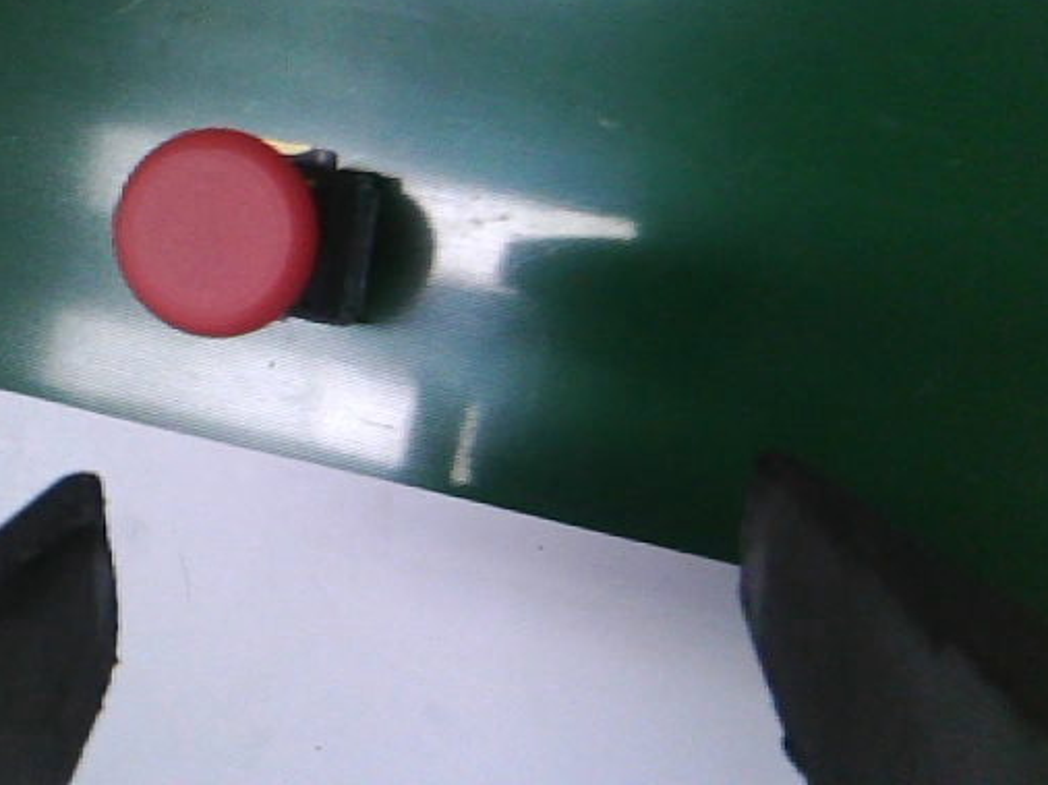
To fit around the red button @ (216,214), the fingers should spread 0.04 meters.
